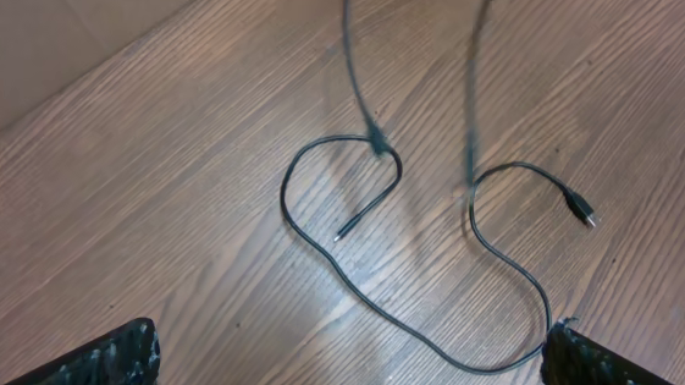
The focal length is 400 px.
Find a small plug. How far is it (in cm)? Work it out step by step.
Position in the image: (579, 205)
Edges: (566, 192), (595, 224)
Span in pixels = √((595 − 566)² + (224 − 192)²) = 43 px
Actual span ≈ 4.8 cm
Depth = focal length × actual span / span in pixels = 400 × 4.8 / 43 = 44.7 cm
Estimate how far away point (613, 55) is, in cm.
50.3
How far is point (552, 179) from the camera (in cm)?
44.7
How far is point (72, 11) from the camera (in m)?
0.384
